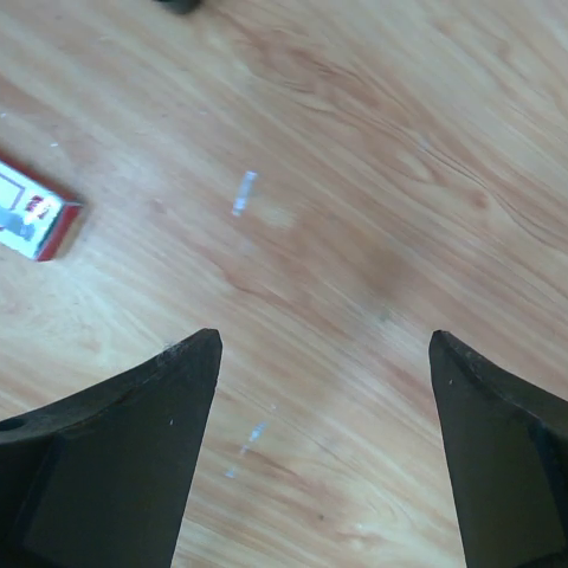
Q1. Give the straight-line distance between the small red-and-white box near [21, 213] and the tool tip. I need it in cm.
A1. It's 19.1 centimetres.

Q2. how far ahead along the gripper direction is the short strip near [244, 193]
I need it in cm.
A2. 12.3 centimetres along the approach axis.

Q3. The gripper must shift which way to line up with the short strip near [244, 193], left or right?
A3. Left for the short strip near [244, 193].

